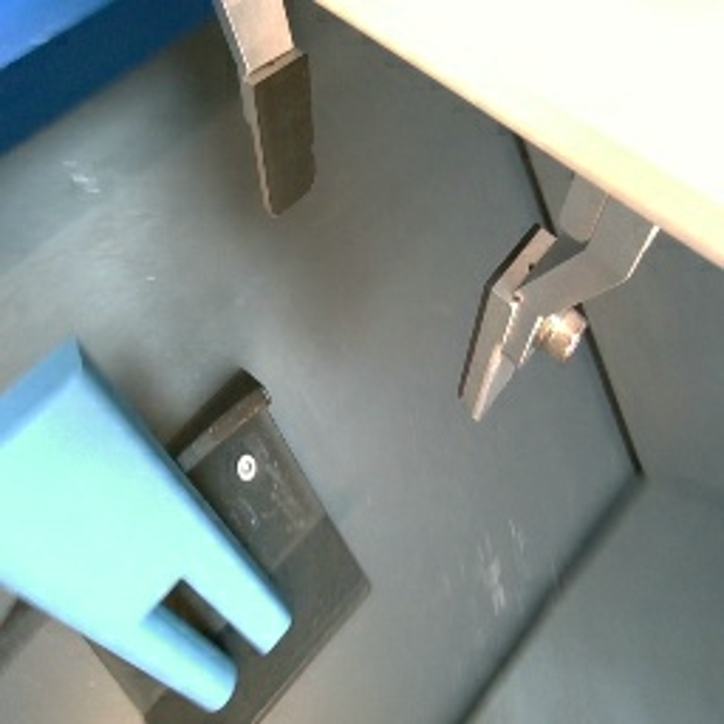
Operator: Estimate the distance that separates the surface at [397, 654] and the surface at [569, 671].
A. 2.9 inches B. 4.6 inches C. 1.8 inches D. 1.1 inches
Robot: B
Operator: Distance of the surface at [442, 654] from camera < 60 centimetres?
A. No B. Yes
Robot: B
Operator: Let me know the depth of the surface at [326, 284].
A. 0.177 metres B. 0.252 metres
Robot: B
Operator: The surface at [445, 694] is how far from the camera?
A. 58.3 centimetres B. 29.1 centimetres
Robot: B
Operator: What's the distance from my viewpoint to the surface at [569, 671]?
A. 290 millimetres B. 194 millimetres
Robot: A
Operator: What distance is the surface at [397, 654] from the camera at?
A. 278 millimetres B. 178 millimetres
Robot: A
